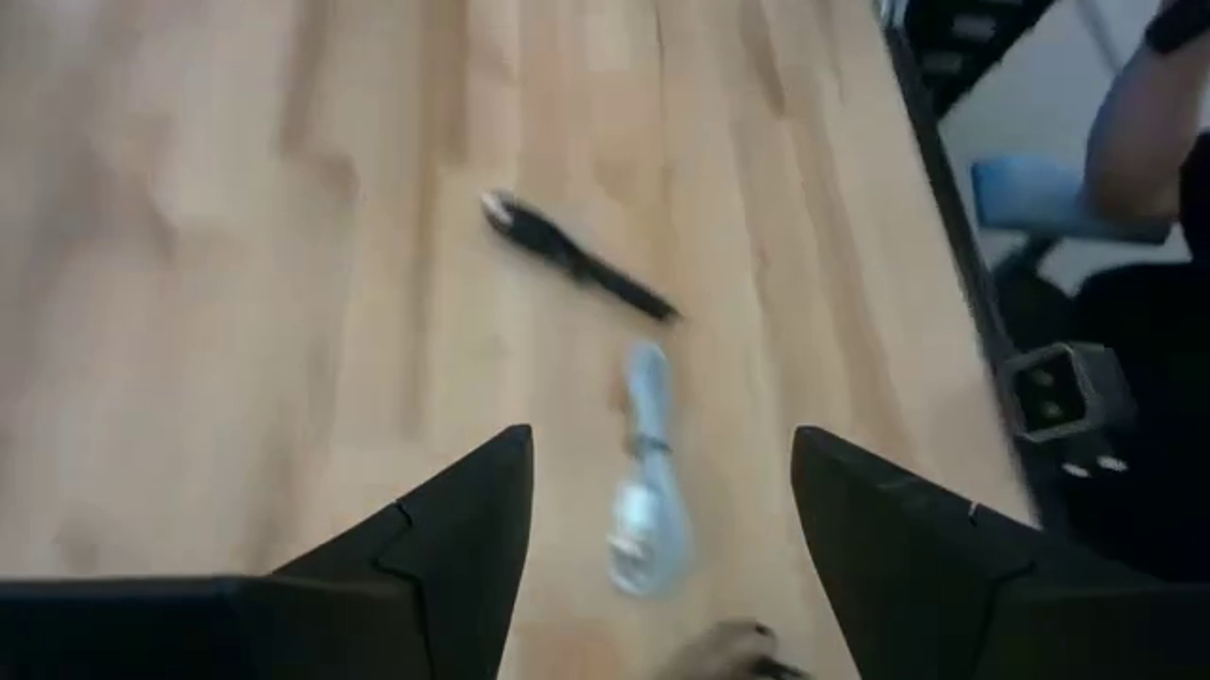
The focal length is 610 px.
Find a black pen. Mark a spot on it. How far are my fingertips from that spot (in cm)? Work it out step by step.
Where the fingertips would meet: pixel (667, 452), depth ~ 11.0 cm
Black pen: pixel (577, 267), depth ~ 36.9 cm
Ahead = object depth - fingertip depth = 36.9 - 11.0 = 25.9 cm
Right of the fingertips ~ -3.0 cm
Down from the fingertips ~ -6.6 cm
Straight-line distance = sqrt(ahead**2 + right**2 + down**2) = sqrt(25.9**2 + (-3.0)**2 + (-6.6)**2) = 26.9 cm
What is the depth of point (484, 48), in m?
0.437
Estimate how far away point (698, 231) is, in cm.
41.2
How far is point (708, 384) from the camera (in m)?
0.366
